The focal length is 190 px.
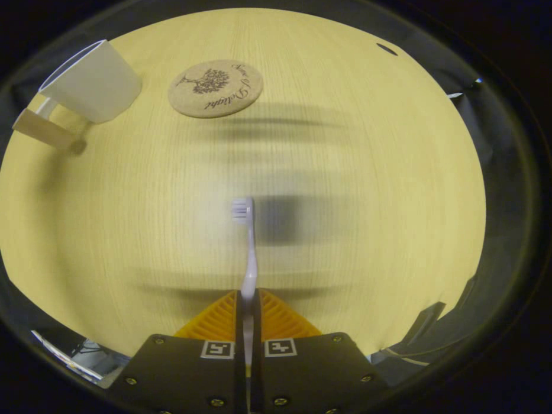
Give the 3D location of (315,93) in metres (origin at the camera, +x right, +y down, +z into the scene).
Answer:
(0.043, -0.124, 0.150)

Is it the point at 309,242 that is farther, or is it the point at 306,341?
the point at 309,242

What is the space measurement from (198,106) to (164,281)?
0.549 feet

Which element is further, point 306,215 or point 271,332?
point 306,215

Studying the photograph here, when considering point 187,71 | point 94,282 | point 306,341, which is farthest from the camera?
point 187,71

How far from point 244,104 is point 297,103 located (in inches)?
1.88

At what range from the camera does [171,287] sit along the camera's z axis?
0.395ft

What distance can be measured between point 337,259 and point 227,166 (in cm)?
11.9

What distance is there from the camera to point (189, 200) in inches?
5.03

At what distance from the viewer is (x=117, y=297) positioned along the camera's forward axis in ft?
0.359

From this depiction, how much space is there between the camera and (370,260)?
0.147m

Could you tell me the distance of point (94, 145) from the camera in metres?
0.114

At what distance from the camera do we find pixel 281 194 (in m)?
0.138

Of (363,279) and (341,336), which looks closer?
(341,336)

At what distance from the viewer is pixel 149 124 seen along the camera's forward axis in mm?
125

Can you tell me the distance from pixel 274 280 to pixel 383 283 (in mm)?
110

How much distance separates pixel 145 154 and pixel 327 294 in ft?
0.661

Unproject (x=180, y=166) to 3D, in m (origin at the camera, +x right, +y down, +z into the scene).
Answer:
(-0.071, -0.036, 0.128)

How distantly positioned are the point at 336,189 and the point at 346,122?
0.246ft

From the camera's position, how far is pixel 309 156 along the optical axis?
144mm

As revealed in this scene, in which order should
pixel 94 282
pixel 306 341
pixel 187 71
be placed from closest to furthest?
1. pixel 306 341
2. pixel 94 282
3. pixel 187 71

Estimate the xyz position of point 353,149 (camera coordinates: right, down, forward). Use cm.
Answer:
(7.0, -5.7, 15.1)

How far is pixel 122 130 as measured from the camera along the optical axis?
0.120 meters
